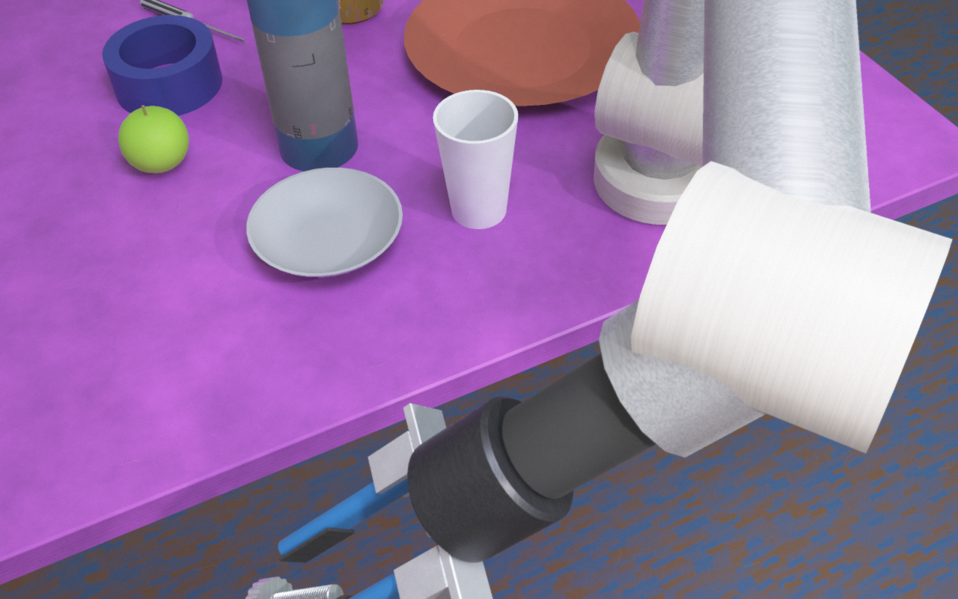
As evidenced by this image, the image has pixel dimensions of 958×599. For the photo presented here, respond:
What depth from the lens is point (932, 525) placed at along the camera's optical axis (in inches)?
65.29

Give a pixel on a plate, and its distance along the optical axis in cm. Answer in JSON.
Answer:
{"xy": [517, 46], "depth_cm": 111.7}

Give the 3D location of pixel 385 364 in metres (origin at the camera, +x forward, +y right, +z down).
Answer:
(0.842, -0.074, 0.051)

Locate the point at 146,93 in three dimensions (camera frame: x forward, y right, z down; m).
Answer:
(1.036, -0.325, -0.201)

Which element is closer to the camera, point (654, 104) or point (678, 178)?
point (654, 104)

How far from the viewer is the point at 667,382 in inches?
16.72

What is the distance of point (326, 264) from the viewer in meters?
0.911

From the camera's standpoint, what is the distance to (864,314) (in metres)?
0.379

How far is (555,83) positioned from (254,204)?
0.336m

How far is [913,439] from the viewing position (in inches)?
69.55

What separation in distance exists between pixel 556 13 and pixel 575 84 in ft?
0.451

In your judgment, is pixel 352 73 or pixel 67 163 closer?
pixel 67 163

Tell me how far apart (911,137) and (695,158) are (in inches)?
10.55

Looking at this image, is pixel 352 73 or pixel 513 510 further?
pixel 352 73

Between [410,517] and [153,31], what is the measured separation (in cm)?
89.6

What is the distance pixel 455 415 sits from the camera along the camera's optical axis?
1.823 meters

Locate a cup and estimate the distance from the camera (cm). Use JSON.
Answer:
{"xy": [477, 161], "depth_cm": 87.1}

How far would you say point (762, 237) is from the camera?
39.7 centimetres

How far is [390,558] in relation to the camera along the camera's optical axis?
164.6 cm
